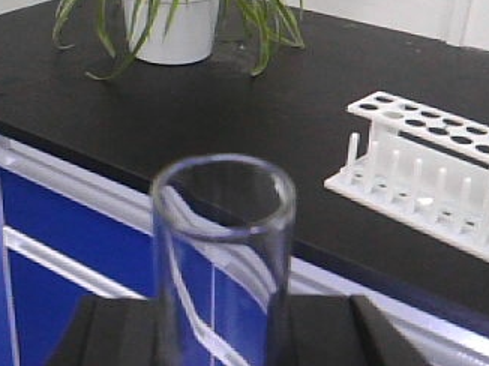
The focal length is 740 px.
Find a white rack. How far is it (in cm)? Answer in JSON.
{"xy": [453, 198], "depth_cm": 81.4}
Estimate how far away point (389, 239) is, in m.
0.786
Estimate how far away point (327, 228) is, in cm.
79.9
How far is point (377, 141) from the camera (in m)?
0.848
